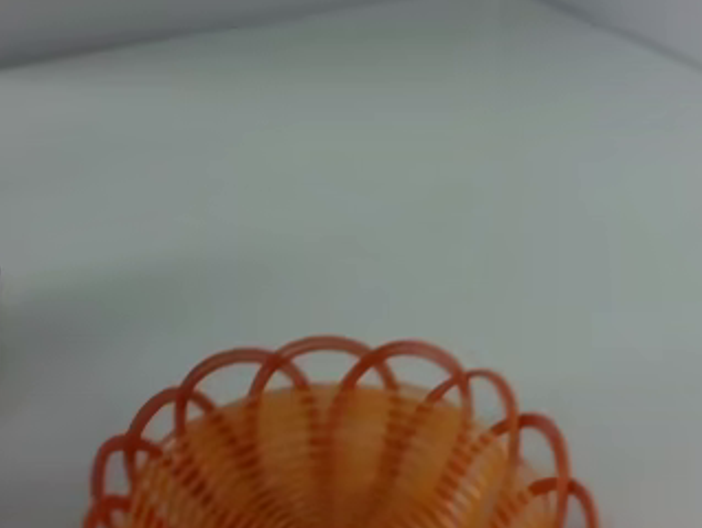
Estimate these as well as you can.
> Need to know if pixel <117, 518> is further from the camera than pixel <678, 419>. Format: JSON
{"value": false}
> depth of pixel <25, 524>
In centimeters, please. Roughly is fine. Format: JSON
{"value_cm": 40}
> quick q: pixel <185, 353> under 110 cm from the cam? Format: JSON
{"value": true}
> Can you estimate how far pixel <678, 518> is from pixel <185, 353> in centimeters? Roughly is fine. Format: JSON
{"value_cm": 19}
> How much distance separates the camera from pixel <678, 518> in centimeters? Roughly is fine. Format: JSON
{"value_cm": 38}
> What's the depth of pixel <31, 192> in this frame in centimeters? Roughly is fine. Format: JSON
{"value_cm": 62}
> Estimate the distance from the camera to pixel <18, 265>. In centimeters, please. Roughly is fine. Format: JSON
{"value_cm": 56}
